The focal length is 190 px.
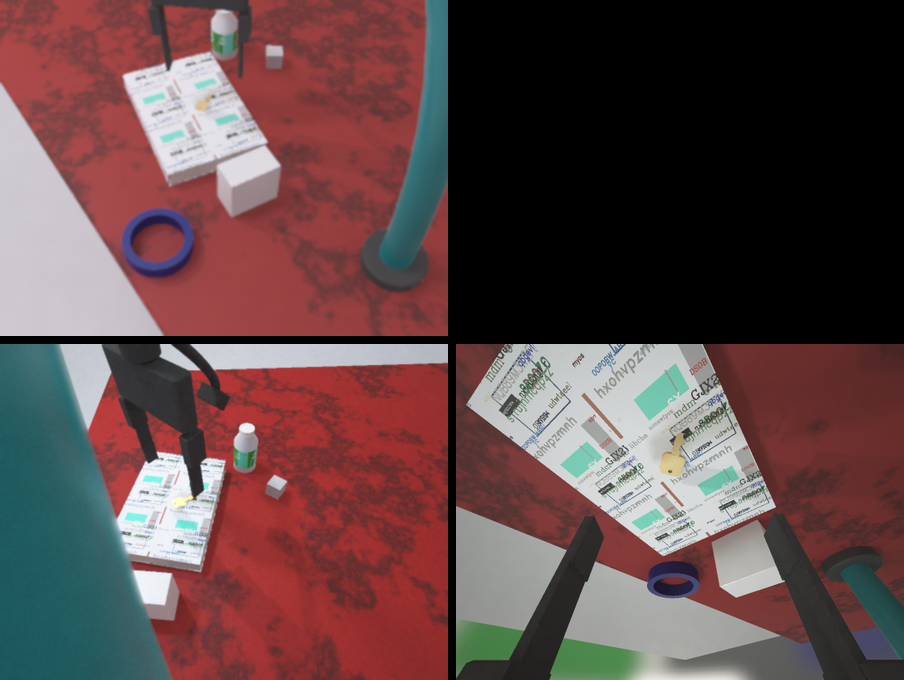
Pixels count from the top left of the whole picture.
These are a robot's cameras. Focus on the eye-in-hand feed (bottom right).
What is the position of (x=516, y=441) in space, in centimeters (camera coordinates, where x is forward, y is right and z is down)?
(16.3, -14.1, -6.1)

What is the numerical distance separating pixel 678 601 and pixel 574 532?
2.66 meters

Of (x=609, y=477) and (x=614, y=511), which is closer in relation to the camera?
(x=609, y=477)

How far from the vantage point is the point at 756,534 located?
0.26 meters

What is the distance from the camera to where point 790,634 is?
663 mm

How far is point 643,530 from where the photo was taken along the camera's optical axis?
24.3cm

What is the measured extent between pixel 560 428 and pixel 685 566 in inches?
10.71

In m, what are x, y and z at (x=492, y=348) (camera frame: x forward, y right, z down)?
(0.144, -0.143, -0.126)

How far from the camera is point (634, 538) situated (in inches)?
11.75

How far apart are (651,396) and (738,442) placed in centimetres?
8.2

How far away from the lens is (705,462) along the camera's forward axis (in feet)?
0.59

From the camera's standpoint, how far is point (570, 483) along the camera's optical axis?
0.634 feet

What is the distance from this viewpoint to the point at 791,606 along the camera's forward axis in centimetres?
49.6

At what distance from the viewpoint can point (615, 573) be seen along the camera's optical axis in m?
2.10

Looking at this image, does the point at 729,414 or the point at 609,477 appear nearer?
the point at 729,414

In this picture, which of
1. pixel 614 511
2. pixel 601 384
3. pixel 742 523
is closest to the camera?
pixel 601 384

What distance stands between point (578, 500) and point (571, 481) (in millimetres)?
61
